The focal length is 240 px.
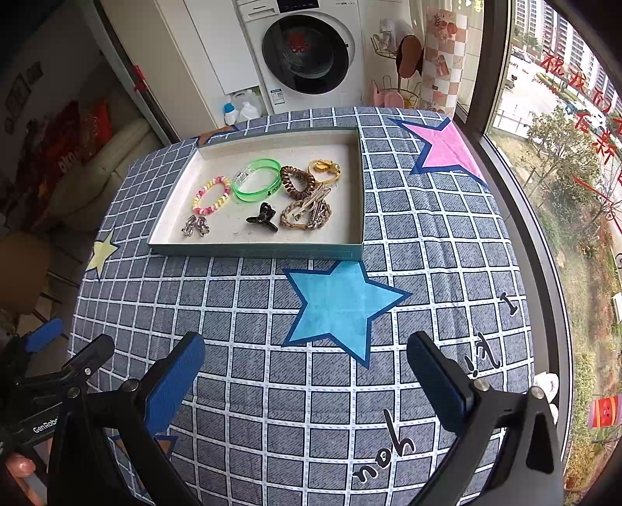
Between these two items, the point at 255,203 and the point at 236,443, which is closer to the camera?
the point at 236,443

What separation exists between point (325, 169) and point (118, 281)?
384 millimetres

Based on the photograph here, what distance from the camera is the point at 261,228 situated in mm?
297

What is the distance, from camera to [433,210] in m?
0.267

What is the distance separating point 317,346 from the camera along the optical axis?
0.228 metres

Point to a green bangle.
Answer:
(257,179)

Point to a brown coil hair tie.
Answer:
(297,181)

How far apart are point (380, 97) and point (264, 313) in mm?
1298

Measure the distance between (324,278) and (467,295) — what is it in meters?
0.164

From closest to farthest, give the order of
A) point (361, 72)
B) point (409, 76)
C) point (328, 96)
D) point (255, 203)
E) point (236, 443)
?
point (236, 443) < point (255, 203) < point (409, 76) < point (361, 72) < point (328, 96)

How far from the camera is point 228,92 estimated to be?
1154mm

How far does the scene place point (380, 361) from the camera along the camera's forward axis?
0.689ft

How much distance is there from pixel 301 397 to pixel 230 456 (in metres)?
0.111

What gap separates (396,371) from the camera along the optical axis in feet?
0.665

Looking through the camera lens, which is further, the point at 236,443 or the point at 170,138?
the point at 170,138

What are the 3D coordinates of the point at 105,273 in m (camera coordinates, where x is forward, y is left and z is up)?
(0.335, 0.374, -0.015)

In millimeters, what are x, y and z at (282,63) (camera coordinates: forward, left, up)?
(946, 118, 1090)

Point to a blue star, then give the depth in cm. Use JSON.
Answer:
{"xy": [338, 304], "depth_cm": 24.3}

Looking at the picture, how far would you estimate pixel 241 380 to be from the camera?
8.83 inches

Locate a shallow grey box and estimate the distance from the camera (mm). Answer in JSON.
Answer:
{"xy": [257, 251], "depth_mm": 267}

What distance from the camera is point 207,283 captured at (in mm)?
282

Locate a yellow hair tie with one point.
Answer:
[325,167]
